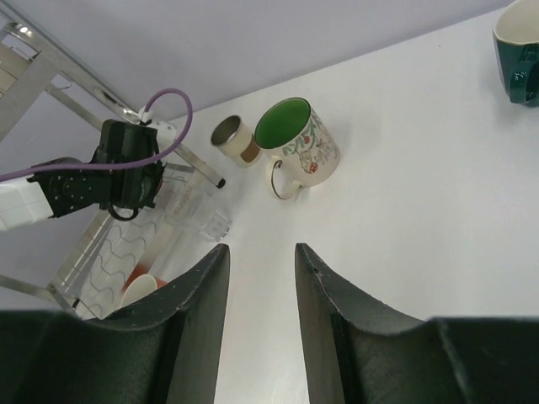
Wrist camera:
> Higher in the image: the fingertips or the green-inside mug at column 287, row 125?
the green-inside mug at column 287, row 125
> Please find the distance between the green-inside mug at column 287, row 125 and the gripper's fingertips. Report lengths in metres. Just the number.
0.426
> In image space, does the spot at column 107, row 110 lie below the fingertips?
no
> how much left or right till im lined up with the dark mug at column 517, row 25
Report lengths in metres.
right: 0.282
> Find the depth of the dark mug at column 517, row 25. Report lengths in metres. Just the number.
0.365
